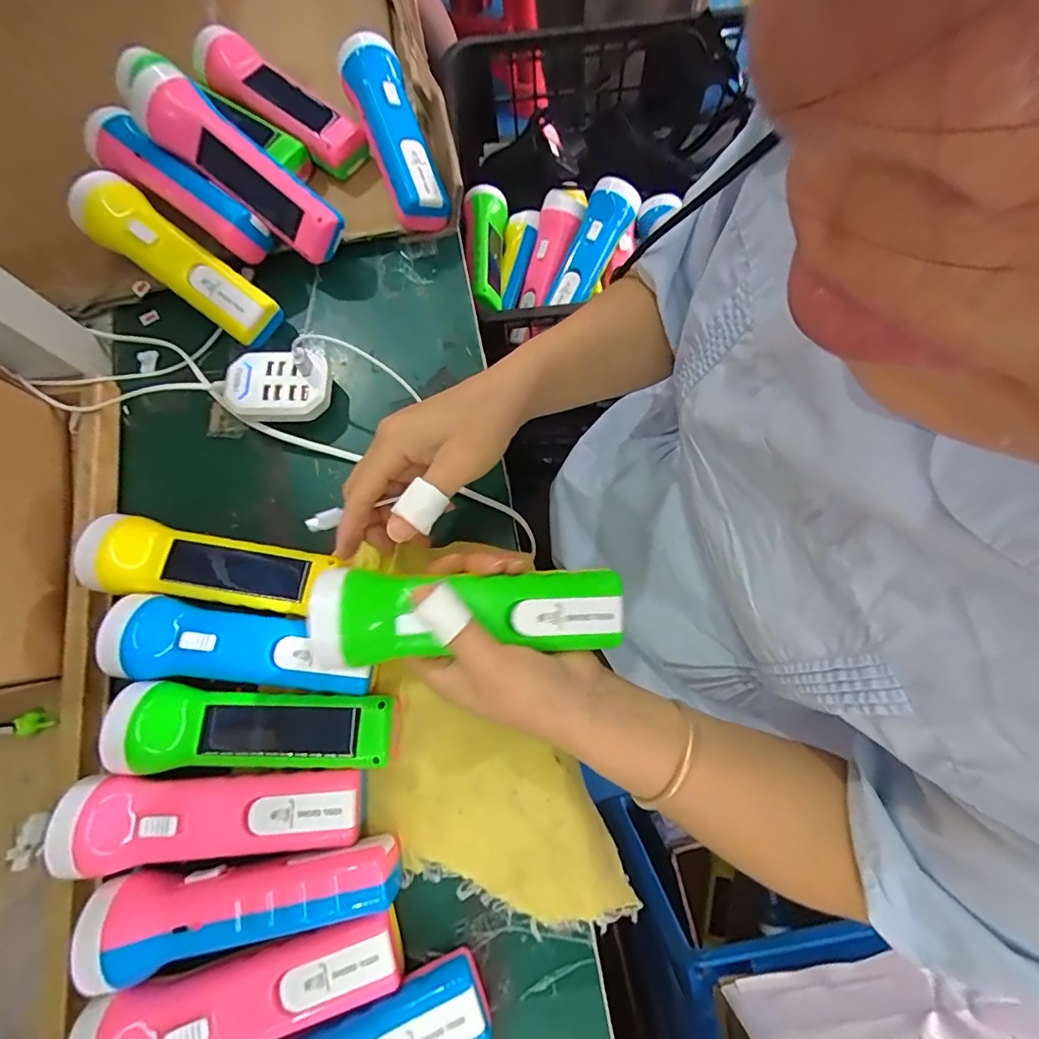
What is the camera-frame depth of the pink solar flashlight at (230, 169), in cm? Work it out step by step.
Edge pixels: (118, 61), (334, 255)
True size across the view ~ 22.9 cm
Size in the image = sqrt((334 - 118)**2 + (255 - 61)**2) = 290 px
Focal length ~ 510 px
Depth = focal length * true size / size in the image = 510 * 22.9 / 290 = 40.3 cm
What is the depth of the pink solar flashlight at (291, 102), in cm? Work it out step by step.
Edge pixels: (196, 36), (364, 162)
True size across the view ~ 18.2 cm
Size in the image = sqrt((364 - 196)**2 + (162 - 36)**2) = 210 px
Depth = focal length * true size / size in the image = 510 * 18.2 / 210 = 44.2 cm
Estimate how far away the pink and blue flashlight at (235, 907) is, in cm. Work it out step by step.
Edge pixels: (70, 948), (399, 849)
True size across the view ~ 19.6 cm
Size in the image = sqrt((399 - 70)**2 + (948 - 849)**2) = 344 px
Depth = focal length * true size / size in the image = 510 * 19.6 / 344 = 29.1 cm
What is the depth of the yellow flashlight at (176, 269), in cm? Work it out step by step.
Edge pixels: (73, 183), (273, 333)
True size across the view ~ 20.0 cm
Size in the image = sqrt((273 - 73)**2 + (333 - 183)**2) = 250 px
Depth = focal length * true size / size in the image = 510 * 20.0 / 250 = 40.8 cm
